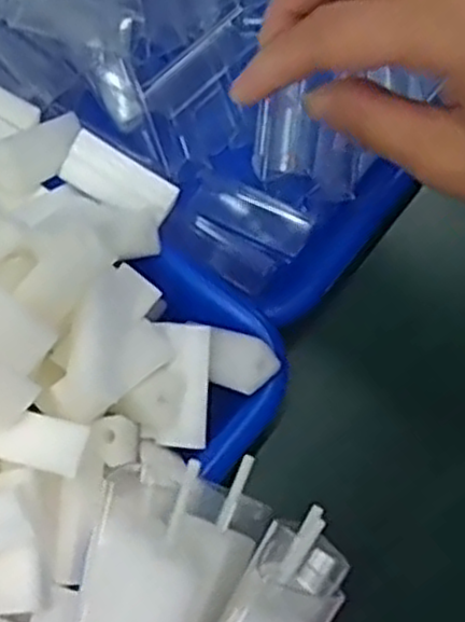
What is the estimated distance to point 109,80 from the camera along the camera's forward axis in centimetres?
35.8

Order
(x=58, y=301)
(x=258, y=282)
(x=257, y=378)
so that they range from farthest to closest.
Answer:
(x=258, y=282), (x=257, y=378), (x=58, y=301)

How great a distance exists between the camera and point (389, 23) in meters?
0.23

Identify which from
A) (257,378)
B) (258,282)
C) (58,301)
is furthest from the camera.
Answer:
(258,282)

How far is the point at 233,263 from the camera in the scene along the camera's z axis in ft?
1.12

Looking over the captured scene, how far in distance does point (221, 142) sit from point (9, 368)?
160 millimetres

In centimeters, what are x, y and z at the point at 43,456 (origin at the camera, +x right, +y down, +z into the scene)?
(-6.3, 4.8, 25.6)

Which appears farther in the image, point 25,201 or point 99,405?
point 25,201

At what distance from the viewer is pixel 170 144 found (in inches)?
13.84

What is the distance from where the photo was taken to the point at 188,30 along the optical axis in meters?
0.36

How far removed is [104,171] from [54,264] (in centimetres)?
6.6

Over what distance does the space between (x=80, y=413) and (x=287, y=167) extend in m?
0.15

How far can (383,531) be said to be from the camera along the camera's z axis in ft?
1.22

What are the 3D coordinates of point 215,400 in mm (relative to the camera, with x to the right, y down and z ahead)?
(-7, 34, 296)

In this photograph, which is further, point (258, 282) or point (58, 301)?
point (258, 282)

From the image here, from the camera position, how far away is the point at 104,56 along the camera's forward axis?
0.36m

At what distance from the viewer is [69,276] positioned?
10.32 inches

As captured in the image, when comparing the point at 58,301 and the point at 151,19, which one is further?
the point at 151,19

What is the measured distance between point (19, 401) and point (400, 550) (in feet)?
0.66

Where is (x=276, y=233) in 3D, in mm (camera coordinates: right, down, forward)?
(18, -33, 348)

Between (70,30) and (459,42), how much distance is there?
19.6 centimetres

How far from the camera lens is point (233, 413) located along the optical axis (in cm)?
29.4

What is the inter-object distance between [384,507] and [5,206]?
0.715 ft
